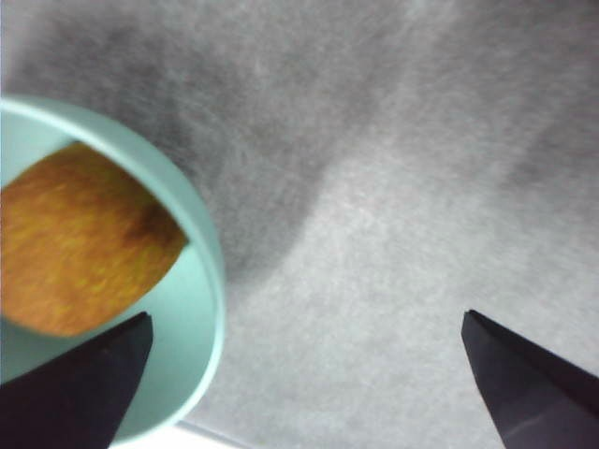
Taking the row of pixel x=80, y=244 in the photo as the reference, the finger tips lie below it.
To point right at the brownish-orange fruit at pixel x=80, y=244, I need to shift 66 mm to the left and 22 mm up.
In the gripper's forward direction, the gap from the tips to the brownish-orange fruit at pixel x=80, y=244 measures 8 mm.
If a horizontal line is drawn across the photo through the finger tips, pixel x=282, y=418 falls below it.
